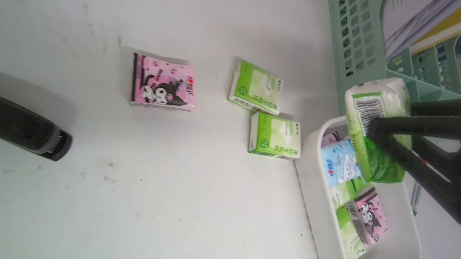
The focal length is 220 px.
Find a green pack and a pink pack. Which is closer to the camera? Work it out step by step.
Green pack: pixel (275, 138), depth: about 31.3 cm
Pink pack: pixel (162, 80), depth: about 26.1 cm
Compare the depths: 26.1 < 31.3
Closer: pink pack
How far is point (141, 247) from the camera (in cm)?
24.9
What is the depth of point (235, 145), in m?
0.318
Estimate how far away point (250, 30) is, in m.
0.365
